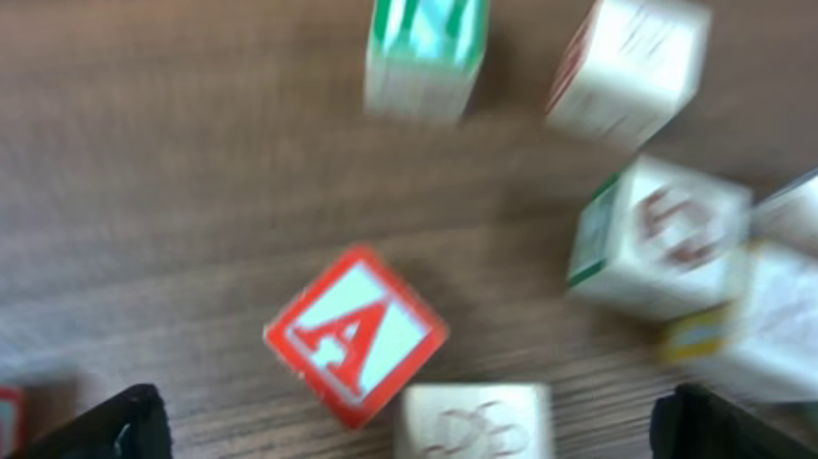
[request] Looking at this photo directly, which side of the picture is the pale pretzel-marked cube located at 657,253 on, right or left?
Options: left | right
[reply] right
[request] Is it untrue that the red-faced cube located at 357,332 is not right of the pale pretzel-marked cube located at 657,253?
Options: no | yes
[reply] no
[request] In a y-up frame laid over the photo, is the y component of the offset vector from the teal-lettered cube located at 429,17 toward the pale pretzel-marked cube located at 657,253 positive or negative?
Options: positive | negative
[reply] negative
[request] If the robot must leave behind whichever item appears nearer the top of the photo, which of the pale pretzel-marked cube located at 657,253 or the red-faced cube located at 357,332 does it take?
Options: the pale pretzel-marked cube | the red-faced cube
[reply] the red-faced cube
